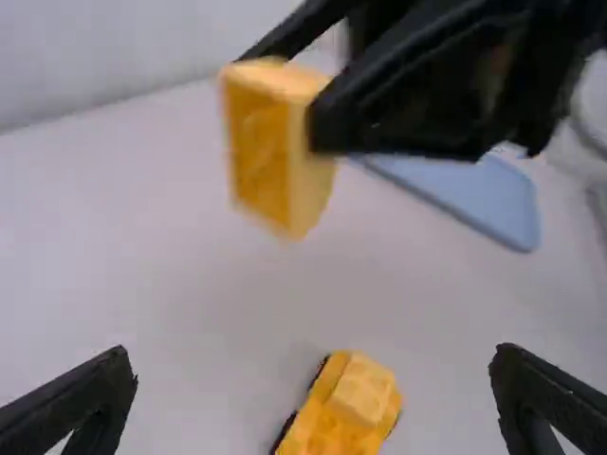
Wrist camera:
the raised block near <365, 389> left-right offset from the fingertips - Right by 1.3 inches.
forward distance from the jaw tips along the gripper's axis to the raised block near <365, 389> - 3.7 inches.
